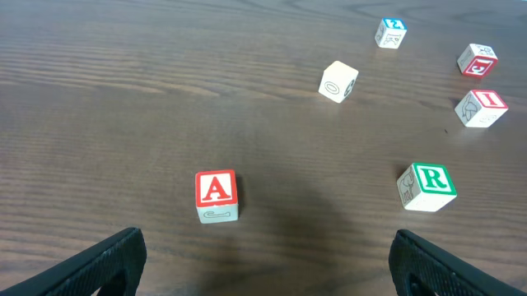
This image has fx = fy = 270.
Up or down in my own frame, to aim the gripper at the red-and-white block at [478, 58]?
up
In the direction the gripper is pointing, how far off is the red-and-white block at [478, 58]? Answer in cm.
~29.4 cm
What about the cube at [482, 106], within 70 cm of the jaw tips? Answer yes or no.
yes
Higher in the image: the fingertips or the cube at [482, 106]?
the cube at [482, 106]
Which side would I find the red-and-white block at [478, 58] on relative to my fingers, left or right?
right
